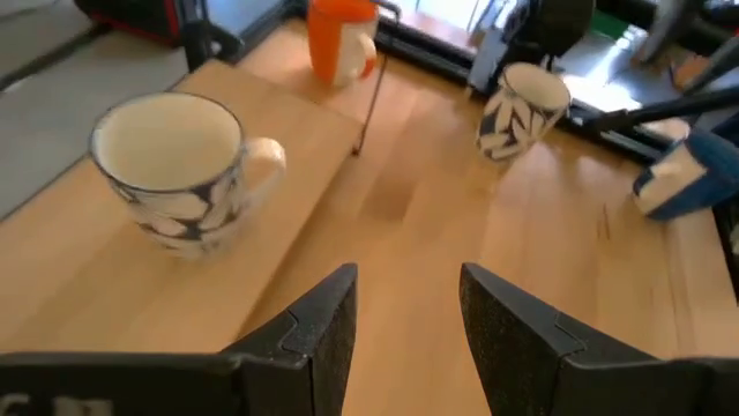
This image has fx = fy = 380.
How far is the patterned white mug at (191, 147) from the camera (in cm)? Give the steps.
Actual span ≈ 8.8 cm
Edges: (134, 214), (226, 108)
Span in pixels = √((226 - 134)² + (214 - 108)²) = 140 px
Distance = focal length × actual span / span in pixels = 380 × 8.8 / 140 = 23.9 cm
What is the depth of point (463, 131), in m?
0.530
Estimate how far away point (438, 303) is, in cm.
37.0
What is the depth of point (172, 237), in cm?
25.1
